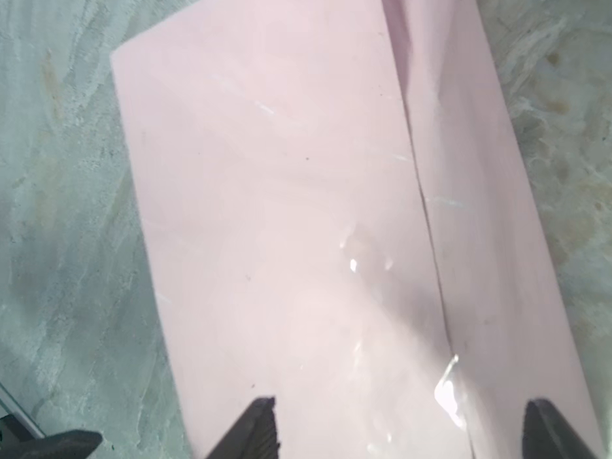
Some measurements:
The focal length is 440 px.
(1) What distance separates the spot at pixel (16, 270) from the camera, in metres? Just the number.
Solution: 0.496
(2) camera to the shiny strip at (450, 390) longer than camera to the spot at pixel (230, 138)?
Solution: No
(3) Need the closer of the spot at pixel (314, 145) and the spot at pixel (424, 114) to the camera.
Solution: spot at pixel (424, 114)
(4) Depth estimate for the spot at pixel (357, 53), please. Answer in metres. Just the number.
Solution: 0.115
